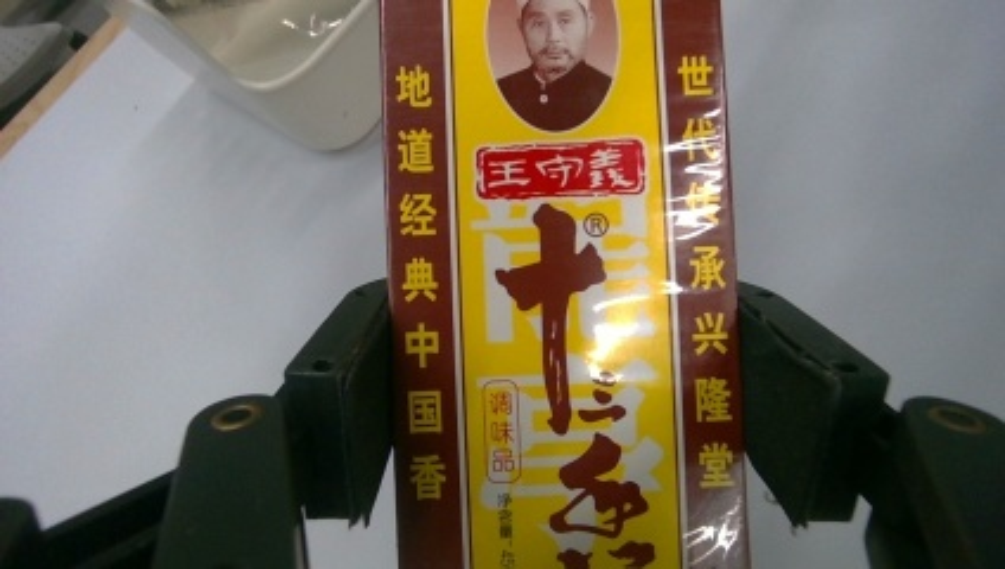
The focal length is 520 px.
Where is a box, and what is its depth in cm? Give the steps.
Location: (562, 261)
Opposite edges: (392, 290), (735, 277)
Span in the image = √((735 - 392)² + (290 - 277)²) = 343 px
Real span ≈ 5.2 cm
Depth = focal length · real span / span in the image = 520 · 5.2 / 343 = 7.9 cm
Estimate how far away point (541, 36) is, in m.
0.079
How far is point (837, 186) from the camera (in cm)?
16.5
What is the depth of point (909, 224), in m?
0.156
